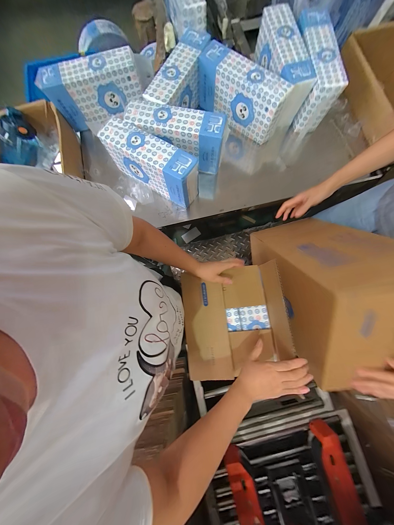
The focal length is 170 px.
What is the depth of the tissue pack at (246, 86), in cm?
62.3
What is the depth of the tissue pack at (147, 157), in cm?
56.2
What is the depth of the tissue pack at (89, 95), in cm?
61.0
